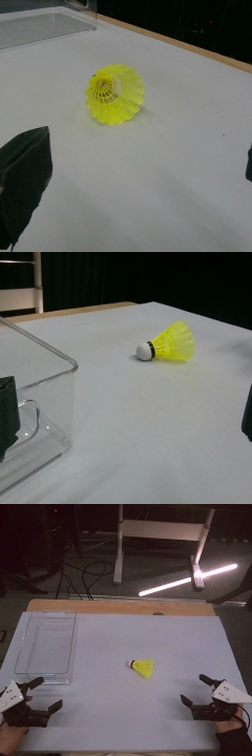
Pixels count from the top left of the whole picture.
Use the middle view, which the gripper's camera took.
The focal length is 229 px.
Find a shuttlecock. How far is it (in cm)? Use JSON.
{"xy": [167, 343], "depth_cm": 34.6}
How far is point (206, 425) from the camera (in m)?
0.241
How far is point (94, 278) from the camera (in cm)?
196.2
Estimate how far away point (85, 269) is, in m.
1.908
